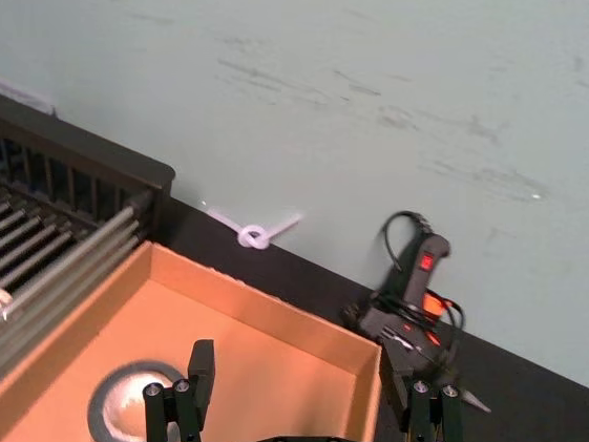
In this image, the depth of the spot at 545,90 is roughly 10.8 inches.
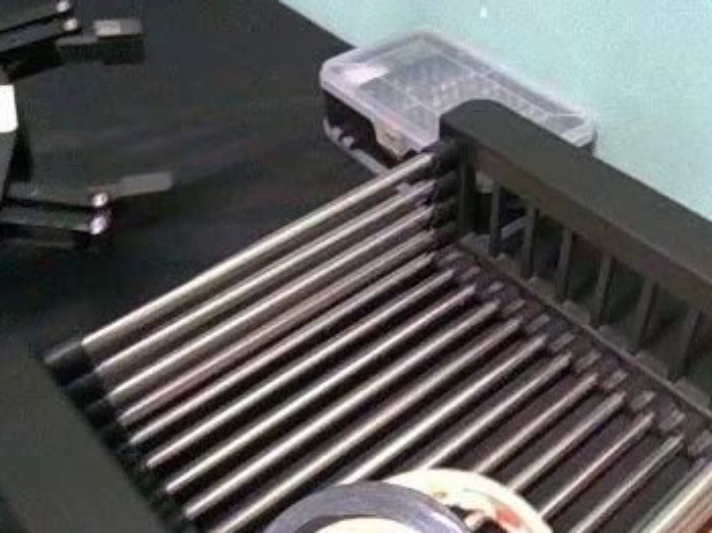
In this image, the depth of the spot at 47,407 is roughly 11.0 inches.
